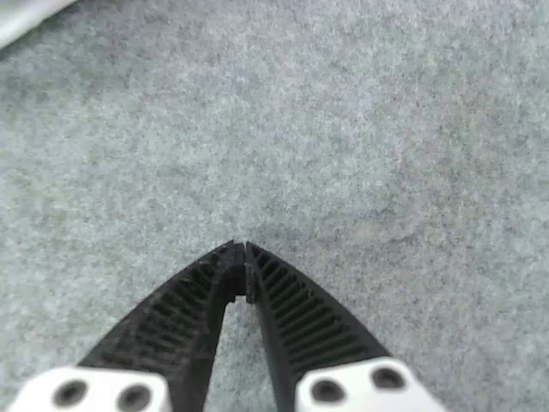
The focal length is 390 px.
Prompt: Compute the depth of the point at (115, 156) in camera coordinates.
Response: Maybe 0.138 meters.

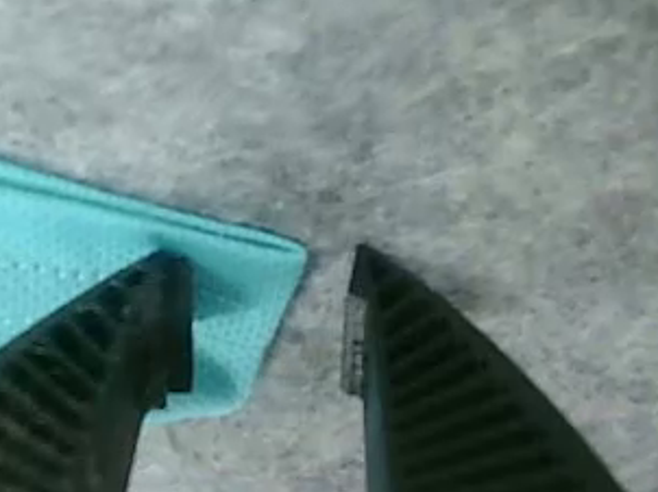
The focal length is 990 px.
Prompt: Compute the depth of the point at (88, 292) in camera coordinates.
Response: Maybe 0.112 meters.

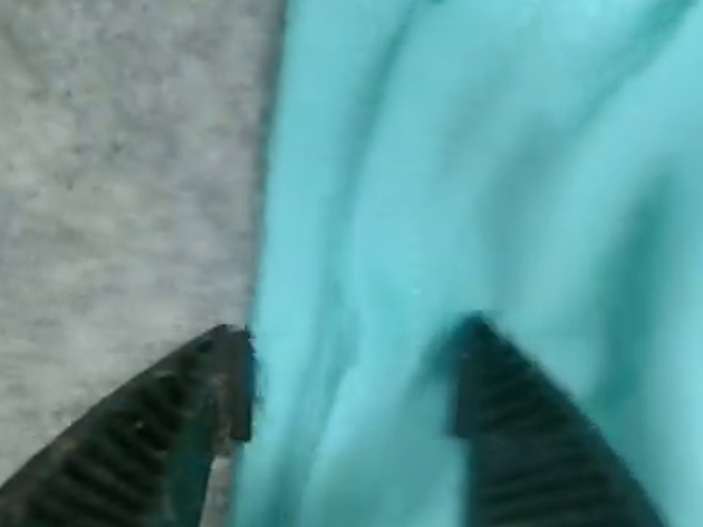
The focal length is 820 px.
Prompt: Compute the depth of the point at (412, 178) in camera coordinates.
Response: Maybe 0.112 meters.

